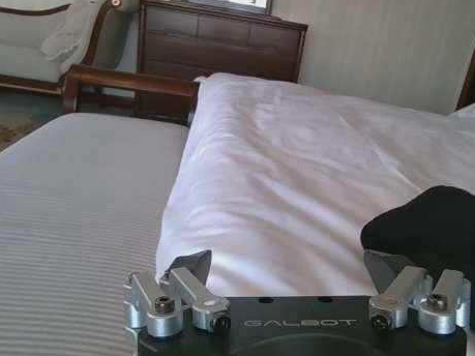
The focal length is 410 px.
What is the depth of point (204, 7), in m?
2.796
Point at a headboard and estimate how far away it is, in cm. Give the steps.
Position in the image: (188, 40)
Edges: (140, 33), (300, 60)
Size in the image = sqrt((300 - 140)^2 + (60 - 33)^2) = 162 px
Physical size: about 112.6 cm
Depth = focal length * physical size / size in the image = 410 * 112.6 / 162 = 285.0 cm
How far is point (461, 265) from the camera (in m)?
0.355
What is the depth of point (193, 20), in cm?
277.0
